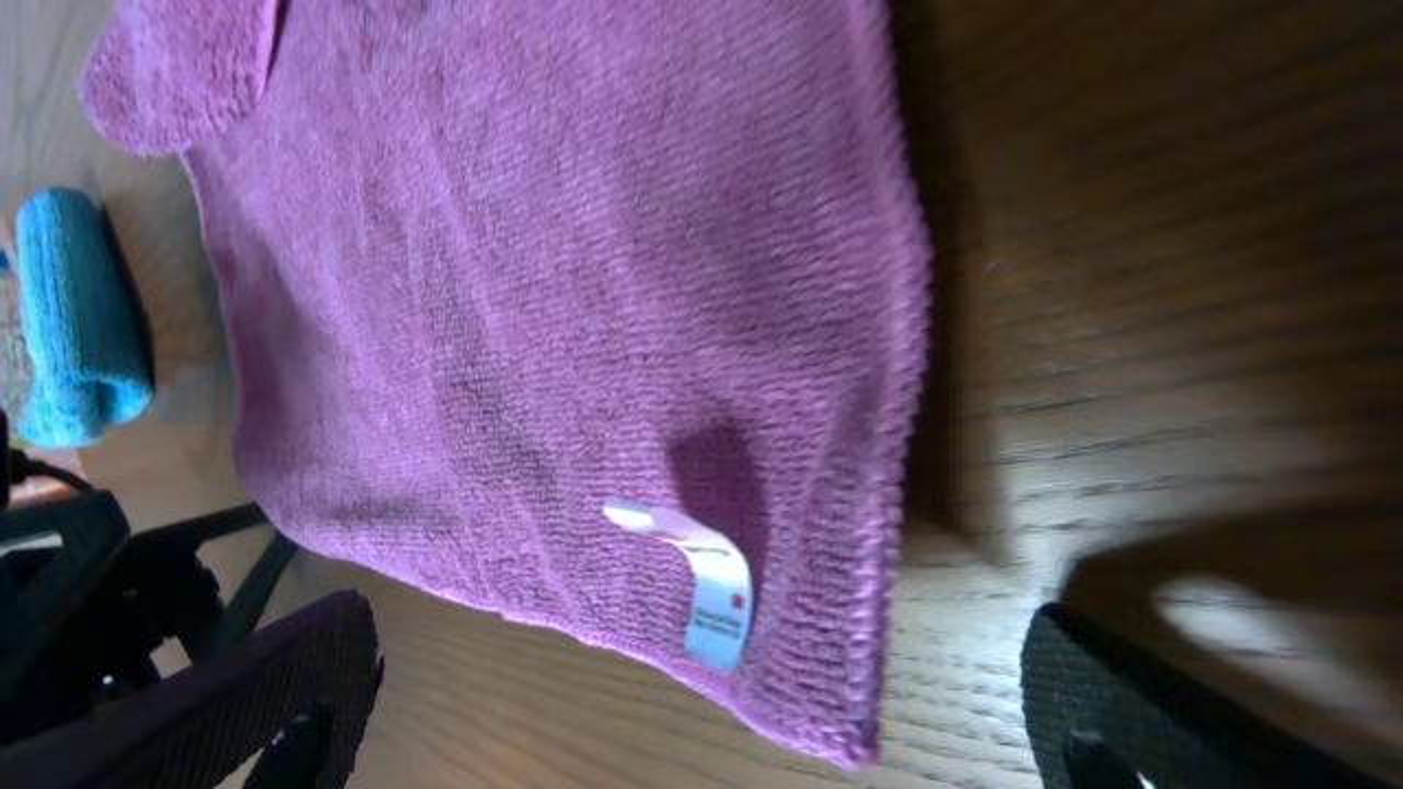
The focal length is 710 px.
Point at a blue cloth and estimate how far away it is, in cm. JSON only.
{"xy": [80, 316], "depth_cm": 40.1}
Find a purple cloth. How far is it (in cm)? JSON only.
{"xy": [562, 215], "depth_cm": 14.3}
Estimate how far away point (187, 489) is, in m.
0.441
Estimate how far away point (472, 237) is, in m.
0.163
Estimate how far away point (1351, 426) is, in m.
0.072
